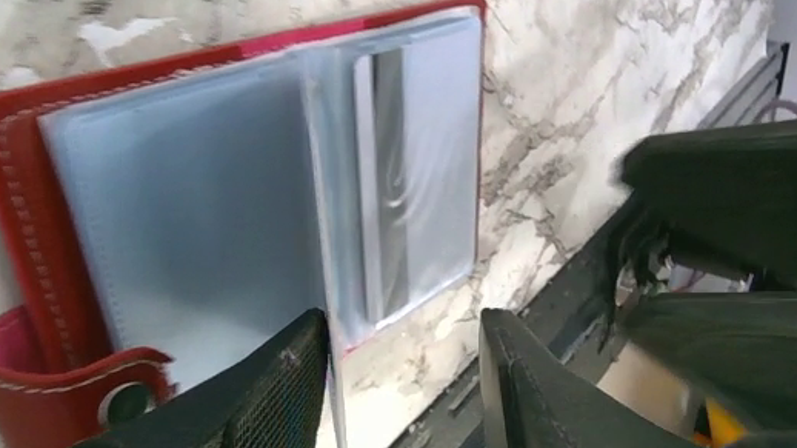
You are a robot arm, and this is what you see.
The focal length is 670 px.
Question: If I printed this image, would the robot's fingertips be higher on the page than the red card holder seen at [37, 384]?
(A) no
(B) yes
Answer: (B) yes

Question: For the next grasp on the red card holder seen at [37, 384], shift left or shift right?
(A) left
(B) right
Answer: (A) left

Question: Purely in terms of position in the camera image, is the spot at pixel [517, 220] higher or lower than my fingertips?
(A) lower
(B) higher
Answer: (B) higher

